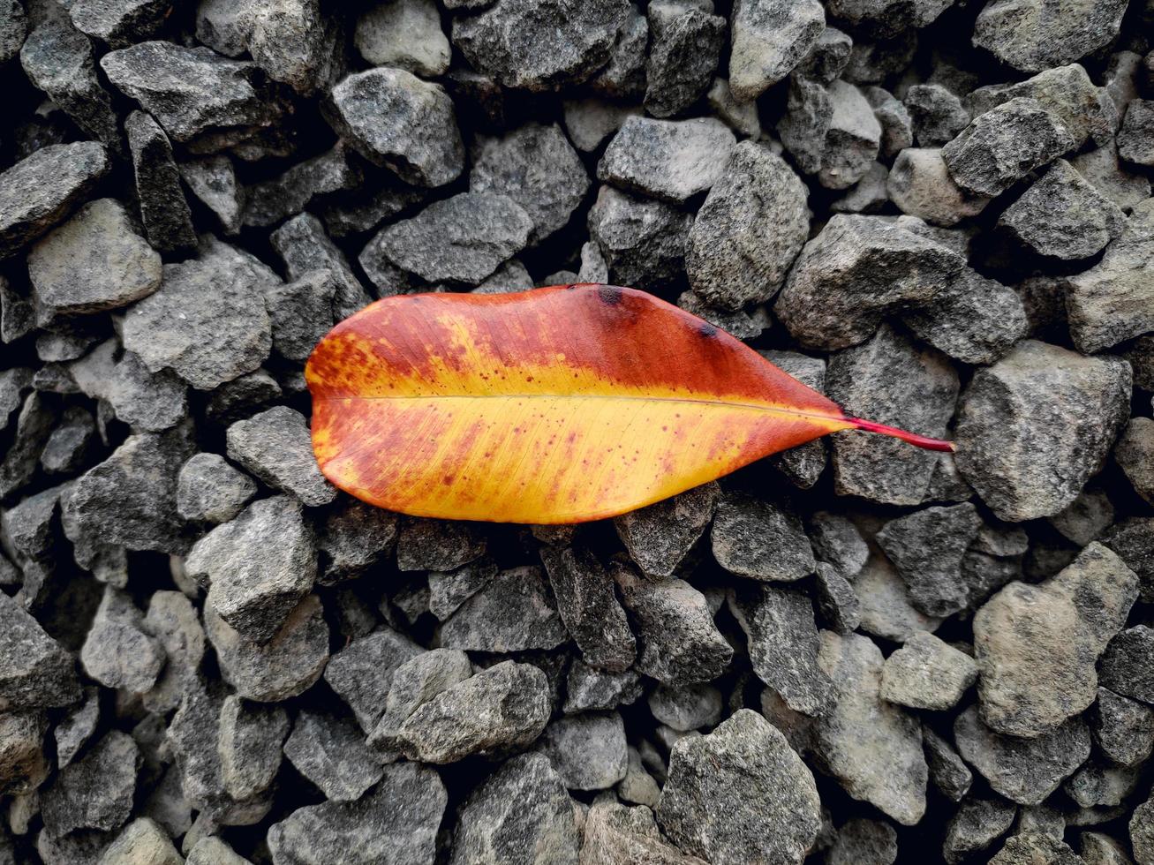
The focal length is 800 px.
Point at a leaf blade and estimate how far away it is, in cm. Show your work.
Location: (546, 405)
Endpoints: (315, 405), (850, 418)
Span in pixels = √((850 - 315)² + (418 - 405)²) = 535 px
True span ≈ 9.0 cm
Depth = focal length × true span / span in pixels = 800 × 9.0 / 535 = 13.5 cm
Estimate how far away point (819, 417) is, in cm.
13.3
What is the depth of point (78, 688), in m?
0.144
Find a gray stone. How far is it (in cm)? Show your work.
Location: (1051, 643)
Endpoints: (991, 725), (1115, 555)
Span in pixels = √((1115 - 991)² + (725 - 555)²) = 210 px
True span ≈ 3.6 cm
Depth = focal length × true span / span in pixels = 800 × 3.6 / 210 = 13.7 cm
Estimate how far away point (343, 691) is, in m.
0.137
